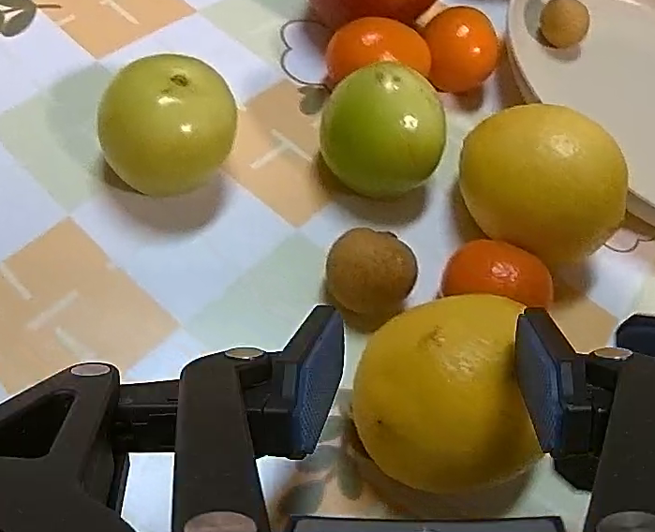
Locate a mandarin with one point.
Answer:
(496, 275)

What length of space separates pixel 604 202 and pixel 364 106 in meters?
0.09

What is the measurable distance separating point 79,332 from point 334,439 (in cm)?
8.2

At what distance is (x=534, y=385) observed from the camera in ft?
0.42

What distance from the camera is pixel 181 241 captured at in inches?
9.08

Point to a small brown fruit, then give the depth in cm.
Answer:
(371, 273), 21.4 cm

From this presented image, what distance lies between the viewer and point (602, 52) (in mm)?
339

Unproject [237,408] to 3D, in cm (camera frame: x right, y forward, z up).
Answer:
(-1.2, 9.4, -1.9)

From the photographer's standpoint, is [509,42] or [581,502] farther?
[509,42]

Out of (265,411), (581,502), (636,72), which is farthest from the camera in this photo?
(636,72)

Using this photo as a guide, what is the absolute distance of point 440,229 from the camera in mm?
257

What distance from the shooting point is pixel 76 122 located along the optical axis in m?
0.25

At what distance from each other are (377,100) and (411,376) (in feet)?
0.33

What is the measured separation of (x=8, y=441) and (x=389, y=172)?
173mm

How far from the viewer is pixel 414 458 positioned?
168mm

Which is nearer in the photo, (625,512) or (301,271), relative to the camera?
(625,512)

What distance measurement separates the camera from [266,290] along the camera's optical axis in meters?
0.23

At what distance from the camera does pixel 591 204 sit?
221mm

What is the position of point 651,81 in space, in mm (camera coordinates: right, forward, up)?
(172, 337, 96)
